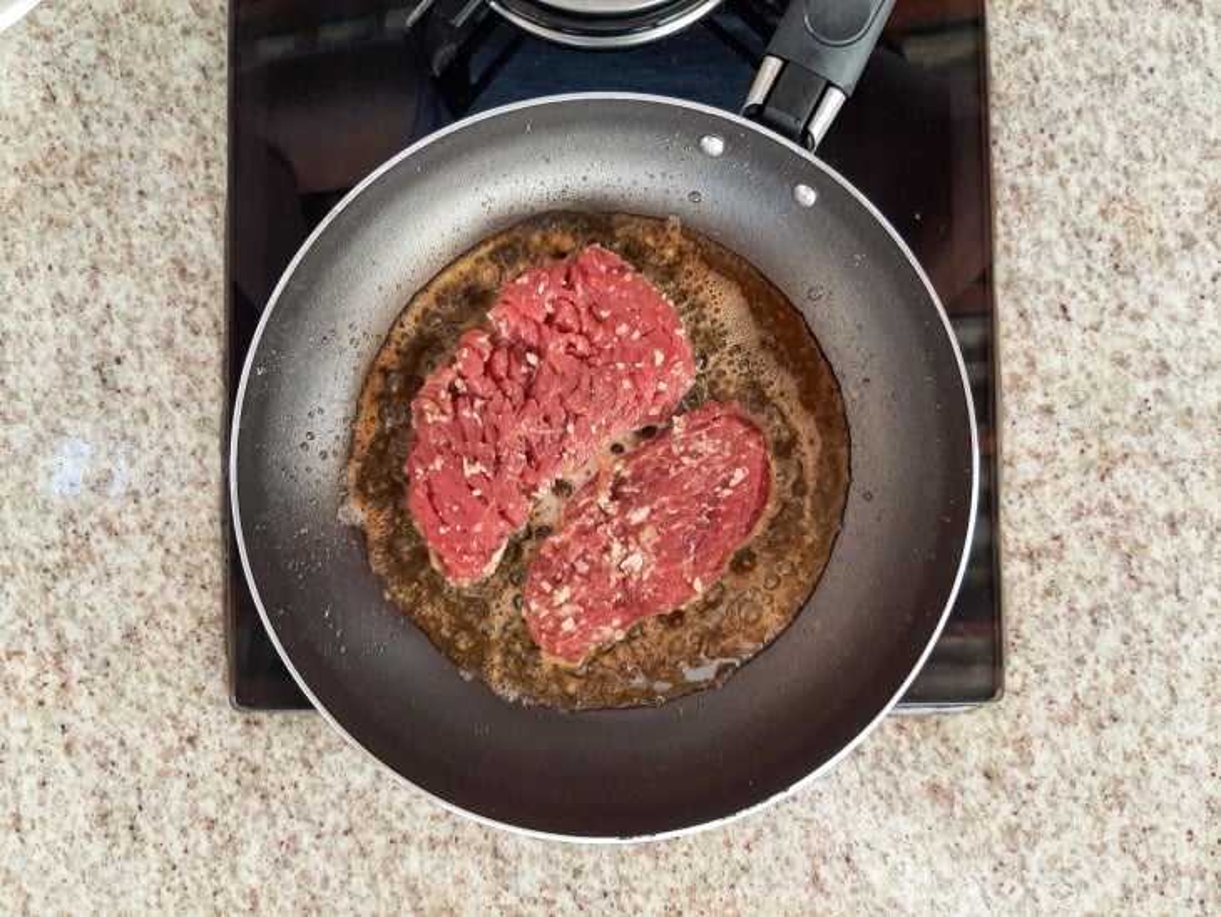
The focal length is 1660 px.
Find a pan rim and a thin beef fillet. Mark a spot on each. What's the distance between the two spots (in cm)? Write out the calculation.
Pan rim: at (609, 99), depth ≈ 52.4 cm
Thin beef fillet: at (539, 400), depth ≈ 53.4 cm
Offset across the image ≈ 9.8 cm
Depth offset = 53.4 - 52.4 = 1.0 cm
Straight-line distance = √(offset across the image² + depth offset²) = √(9.8² + 1.0²) = 9.9 cm
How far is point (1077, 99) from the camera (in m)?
0.564
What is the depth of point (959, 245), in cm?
54.1
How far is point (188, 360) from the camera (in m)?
0.571
